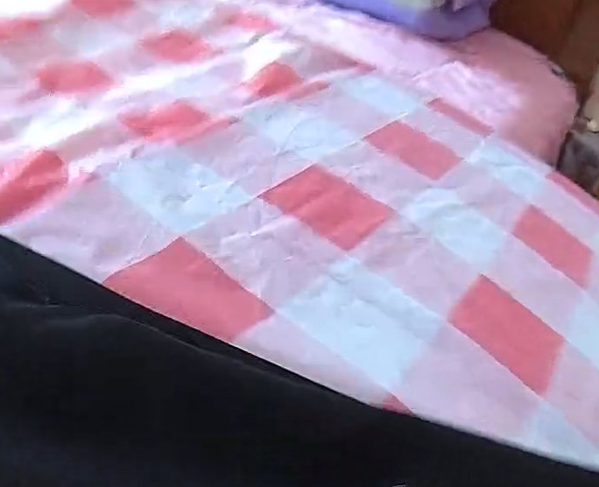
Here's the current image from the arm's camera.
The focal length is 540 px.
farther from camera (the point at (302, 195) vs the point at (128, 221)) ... The point at (302, 195)
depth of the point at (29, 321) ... 18.3 centimetres
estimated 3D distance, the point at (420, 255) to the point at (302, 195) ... 7.9 centimetres
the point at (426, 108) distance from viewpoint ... 49.0 centimetres
